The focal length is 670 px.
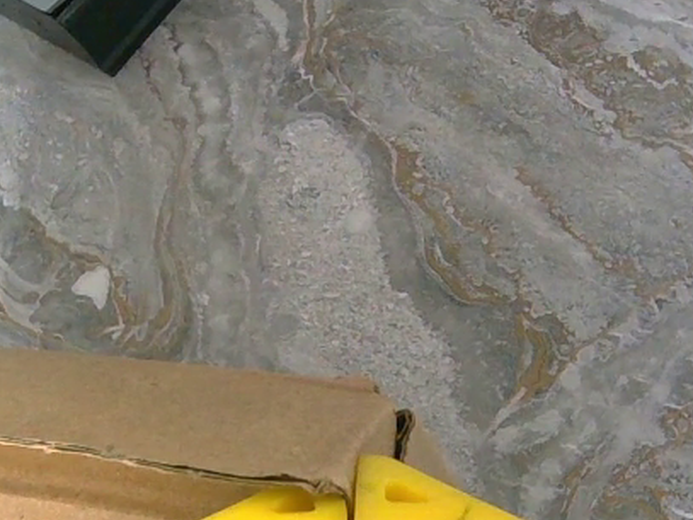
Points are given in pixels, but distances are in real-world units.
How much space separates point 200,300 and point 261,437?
0.646ft

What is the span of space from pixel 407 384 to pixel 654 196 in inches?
4.78

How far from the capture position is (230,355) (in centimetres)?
27.7

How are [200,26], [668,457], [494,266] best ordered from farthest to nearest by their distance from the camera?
[200,26] > [494,266] > [668,457]

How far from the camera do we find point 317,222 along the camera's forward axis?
29.2 cm

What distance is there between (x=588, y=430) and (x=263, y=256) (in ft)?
0.48

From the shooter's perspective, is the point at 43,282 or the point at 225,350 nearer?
the point at 225,350

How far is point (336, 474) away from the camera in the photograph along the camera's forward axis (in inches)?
3.28

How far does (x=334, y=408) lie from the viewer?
0.356 ft

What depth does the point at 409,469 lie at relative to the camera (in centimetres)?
8.9

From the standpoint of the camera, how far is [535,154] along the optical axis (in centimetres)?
28.0

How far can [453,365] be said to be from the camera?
9.97 inches

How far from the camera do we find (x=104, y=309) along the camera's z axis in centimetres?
30.1

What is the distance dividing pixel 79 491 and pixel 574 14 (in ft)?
0.94

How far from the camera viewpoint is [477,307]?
26.0 cm

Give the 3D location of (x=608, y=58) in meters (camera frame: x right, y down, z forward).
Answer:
(0.115, -0.088, 0.289)

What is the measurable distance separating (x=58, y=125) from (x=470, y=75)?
0.22 m

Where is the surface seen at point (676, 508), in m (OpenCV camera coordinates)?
(0.108, 0.081, 0.218)

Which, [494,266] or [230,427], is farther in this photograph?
[494,266]

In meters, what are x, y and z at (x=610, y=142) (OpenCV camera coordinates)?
(0.109, -0.048, 0.273)

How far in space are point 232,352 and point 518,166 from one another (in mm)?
143

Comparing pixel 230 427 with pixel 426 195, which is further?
pixel 426 195

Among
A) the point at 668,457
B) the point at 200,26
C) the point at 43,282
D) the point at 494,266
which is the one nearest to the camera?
the point at 668,457
